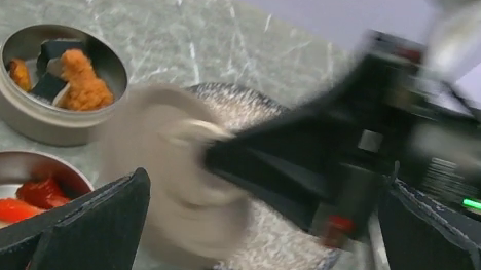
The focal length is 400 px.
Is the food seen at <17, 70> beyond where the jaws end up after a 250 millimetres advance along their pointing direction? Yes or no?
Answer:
No.
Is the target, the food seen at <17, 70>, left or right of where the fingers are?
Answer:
Left.
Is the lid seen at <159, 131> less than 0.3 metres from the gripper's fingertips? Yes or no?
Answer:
Yes.
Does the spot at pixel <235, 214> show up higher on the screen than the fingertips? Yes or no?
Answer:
No.
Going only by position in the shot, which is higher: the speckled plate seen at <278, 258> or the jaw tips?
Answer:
The jaw tips.
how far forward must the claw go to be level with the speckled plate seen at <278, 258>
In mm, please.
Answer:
95 millimetres.
